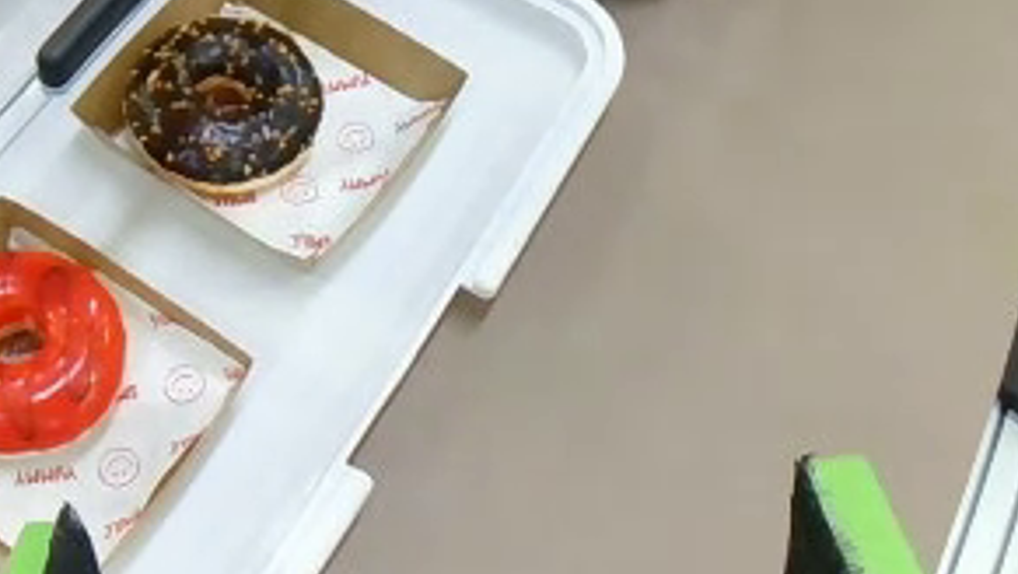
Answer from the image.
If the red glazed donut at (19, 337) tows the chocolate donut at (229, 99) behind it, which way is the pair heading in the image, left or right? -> Left.
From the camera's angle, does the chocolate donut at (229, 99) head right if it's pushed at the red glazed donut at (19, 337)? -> No.
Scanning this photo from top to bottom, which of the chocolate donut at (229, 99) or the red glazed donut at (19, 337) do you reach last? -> The red glazed donut.
